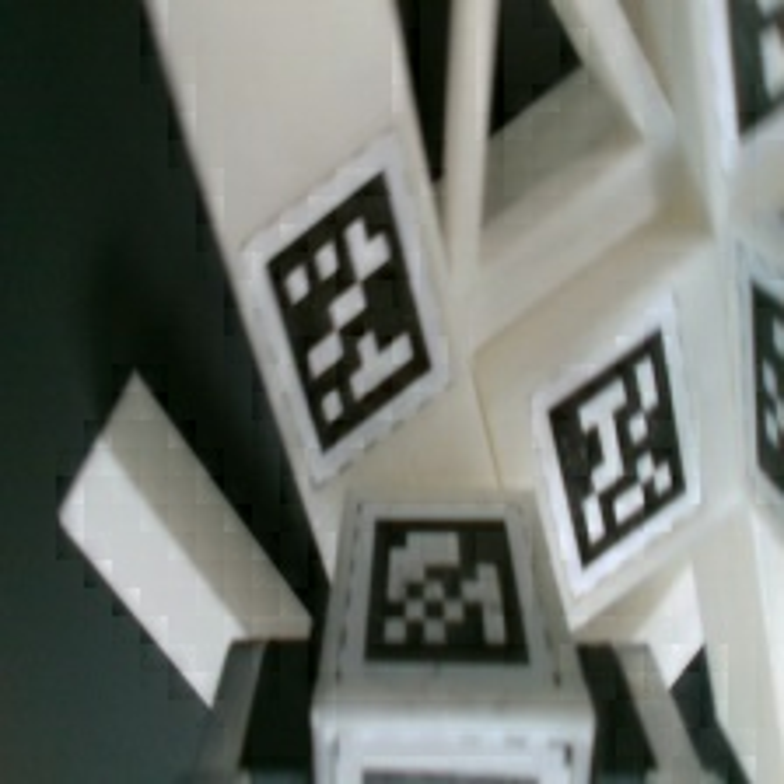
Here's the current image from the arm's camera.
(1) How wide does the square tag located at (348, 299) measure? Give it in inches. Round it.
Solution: 1 in
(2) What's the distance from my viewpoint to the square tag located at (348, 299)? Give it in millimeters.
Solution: 83 mm
